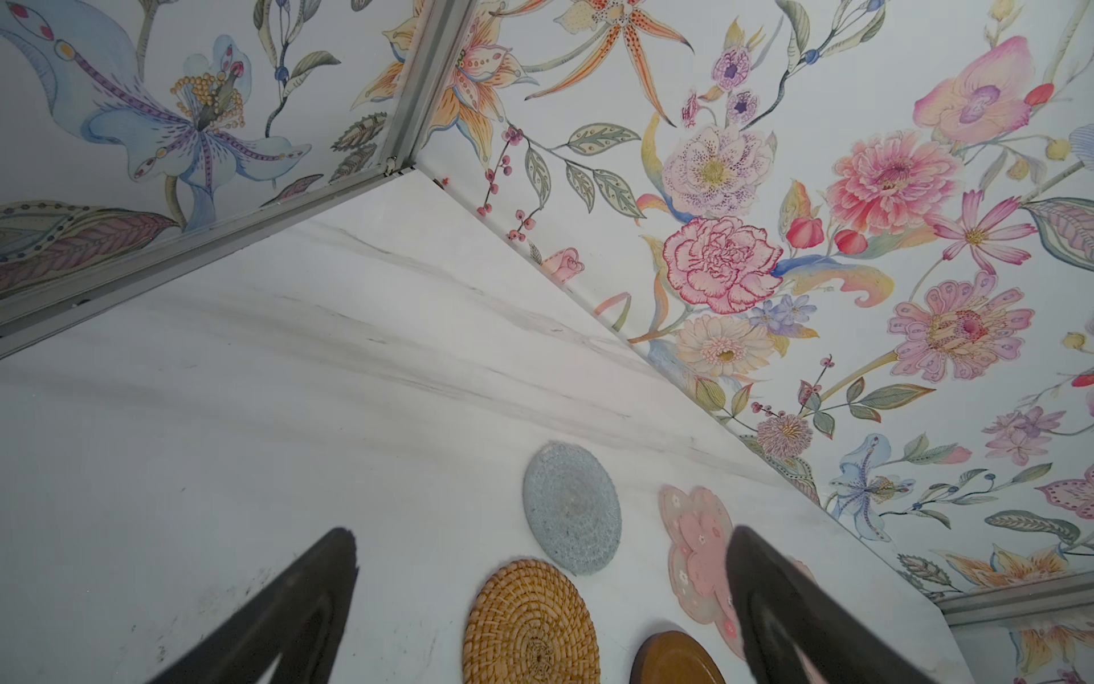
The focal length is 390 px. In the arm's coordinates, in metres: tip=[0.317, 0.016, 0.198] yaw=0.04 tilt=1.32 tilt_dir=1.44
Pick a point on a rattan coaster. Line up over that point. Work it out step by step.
Rattan coaster: at (530, 639)
Spot straight below the gripper: (342, 666)
Offset right in the image: about 0.116 m
Offset up in the image: about 0.020 m
Image right, in the arm's axes = (cos(yaw), sin(yaw)) = (cos(0.04), sin(0.04)) = (0.999, 0.040)
Image up, in the arm's axes = (-sin(yaw), cos(yaw)) = (-0.040, 0.999)
Move = offset right * image right + offset up * image up = 0.116 * (0.999, 0.040) + 0.020 * (-0.040, 0.999) = (0.115, 0.025) m
Target = tip + move = (0.317, 0.016) + (0.115, 0.025) = (0.432, 0.041) m
Distance to move = sqrt(0.115^2 + 0.025^2) = 0.118 m
Lined up already (within 0.02 m)? 0.118 >= 0.02, so no
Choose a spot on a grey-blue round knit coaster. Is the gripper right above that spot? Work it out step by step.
Grey-blue round knit coaster: at (571, 502)
Spot straight below the gripper: (342, 666)
Offset right in the image: about 0.159 m
Offset up in the image: about 0.118 m
Image right, in the arm's axes = (cos(yaw), sin(yaw)) = (cos(0.04), sin(0.04)) = (0.999, 0.040)
Image up, in the arm's axes = (-sin(yaw), cos(yaw)) = (-0.040, 0.999)
Move = offset right * image right + offset up * image up = 0.159 * (0.999, 0.040) + 0.118 * (-0.040, 0.999) = (0.154, 0.124) m
Target = tip + move = (0.317, 0.016) + (0.154, 0.124) = (0.471, 0.140) m
Distance to move = sqrt(0.154^2 + 0.124^2) = 0.198 m
Lined up (within 0.02 m)? 0.198 >= 0.02, so no
